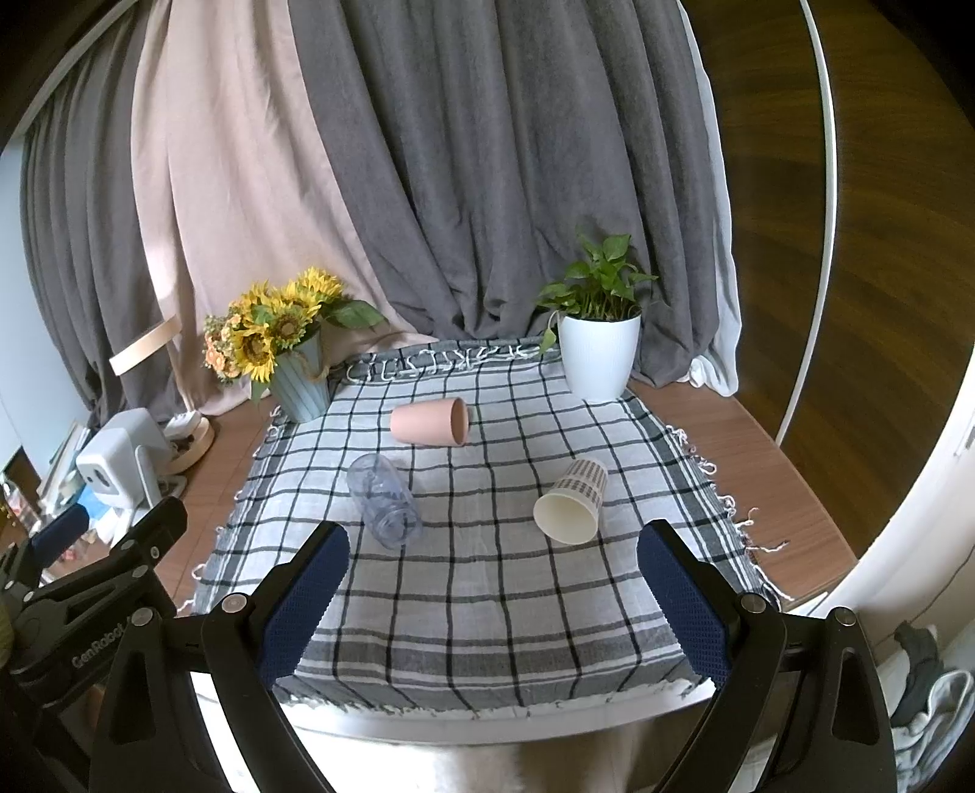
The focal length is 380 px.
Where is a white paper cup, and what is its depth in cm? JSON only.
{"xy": [567, 513], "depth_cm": 39.4}
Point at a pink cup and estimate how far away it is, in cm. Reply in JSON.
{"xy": [438, 422], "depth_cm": 53.4}
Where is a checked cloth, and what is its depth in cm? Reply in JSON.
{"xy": [485, 615], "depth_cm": 34.7}
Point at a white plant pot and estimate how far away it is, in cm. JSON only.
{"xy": [597, 351], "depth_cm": 56.2}
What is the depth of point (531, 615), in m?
0.341
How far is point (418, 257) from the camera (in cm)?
63.5
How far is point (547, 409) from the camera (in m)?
0.626
